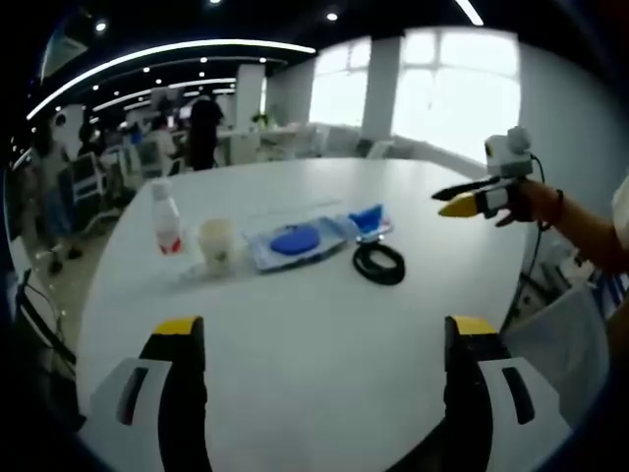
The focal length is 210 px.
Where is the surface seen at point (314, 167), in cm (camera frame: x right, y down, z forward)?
(-4.1, -31.5, 101.7)

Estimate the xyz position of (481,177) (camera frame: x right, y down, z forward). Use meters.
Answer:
(1.708, -0.573, 1.731)

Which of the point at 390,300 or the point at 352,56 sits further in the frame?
the point at 352,56

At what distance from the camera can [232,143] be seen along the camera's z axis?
2663 mm

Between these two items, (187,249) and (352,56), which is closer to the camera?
(187,249)

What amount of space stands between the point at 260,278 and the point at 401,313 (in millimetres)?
241

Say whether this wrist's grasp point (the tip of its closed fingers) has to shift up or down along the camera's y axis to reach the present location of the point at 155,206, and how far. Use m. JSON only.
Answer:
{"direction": "up", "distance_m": 0.087}

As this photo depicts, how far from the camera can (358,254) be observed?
40.6 cm

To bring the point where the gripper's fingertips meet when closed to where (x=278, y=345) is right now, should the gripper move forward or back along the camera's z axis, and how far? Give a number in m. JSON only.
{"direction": "forward", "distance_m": 0.113}

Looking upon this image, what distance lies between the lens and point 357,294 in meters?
0.33

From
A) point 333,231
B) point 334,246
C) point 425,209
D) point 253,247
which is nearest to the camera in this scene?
point 253,247

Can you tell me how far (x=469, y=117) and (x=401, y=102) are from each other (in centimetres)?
102.7

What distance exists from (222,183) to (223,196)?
139 mm

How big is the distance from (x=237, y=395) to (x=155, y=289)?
23.9 cm

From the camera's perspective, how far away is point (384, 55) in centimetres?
221.8

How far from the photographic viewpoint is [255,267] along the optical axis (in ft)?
1.19

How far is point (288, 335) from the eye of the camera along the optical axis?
253 mm

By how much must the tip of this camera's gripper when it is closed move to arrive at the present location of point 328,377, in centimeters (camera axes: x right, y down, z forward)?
(0.9, 12.5, 8.1)

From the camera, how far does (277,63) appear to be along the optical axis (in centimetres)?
432.8

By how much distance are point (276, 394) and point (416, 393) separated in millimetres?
168

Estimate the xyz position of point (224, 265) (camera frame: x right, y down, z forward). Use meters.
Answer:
(-0.169, 0.061, 0.326)

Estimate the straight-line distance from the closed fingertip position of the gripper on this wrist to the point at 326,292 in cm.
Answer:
21.3

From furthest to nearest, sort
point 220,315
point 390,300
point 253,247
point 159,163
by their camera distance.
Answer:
point 159,163
point 253,247
point 390,300
point 220,315

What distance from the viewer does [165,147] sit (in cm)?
170.8

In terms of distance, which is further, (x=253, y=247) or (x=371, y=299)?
(x=253, y=247)

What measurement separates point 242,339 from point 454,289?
38.9 centimetres

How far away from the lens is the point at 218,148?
271.5cm
